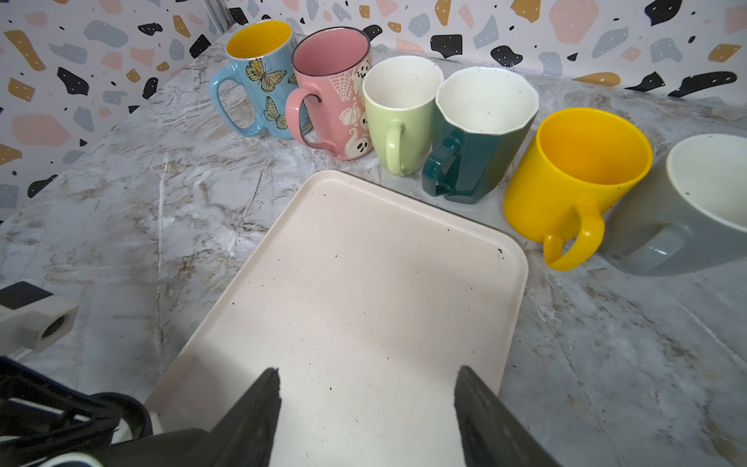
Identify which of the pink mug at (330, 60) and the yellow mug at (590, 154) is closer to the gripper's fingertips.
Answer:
yellow mug
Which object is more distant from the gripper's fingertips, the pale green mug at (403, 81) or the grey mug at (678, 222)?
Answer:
pale green mug
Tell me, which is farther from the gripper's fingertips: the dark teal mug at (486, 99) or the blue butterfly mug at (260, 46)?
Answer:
blue butterfly mug
